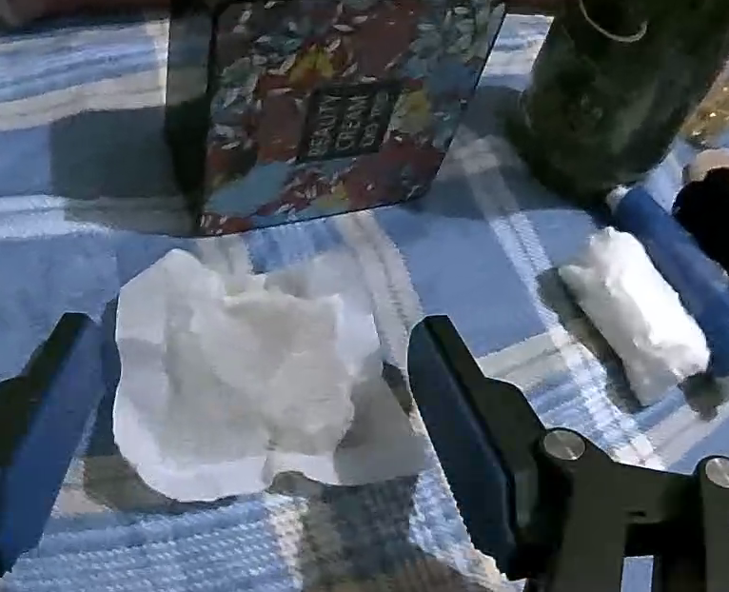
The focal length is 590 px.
hey which is further back, the black floral tin at [334, 100] or the white roll at [633, 329]

white roll

farther from camera: the point at [606, 113] than the crumpled white tissue at [239, 385]? True or false?

True

Which of these two is further from the camera: the point at [316, 464], the point at [621, 53]?

point at [621, 53]

does the point at [294, 502] sit closer to the lens than the point at [533, 15] does
True or false?

True

what depth is the point at [407, 419] at
(Unit: metres) Number only.

0.127

the depth at the point at [115, 504]? (Unit: metres) Number only.

0.101

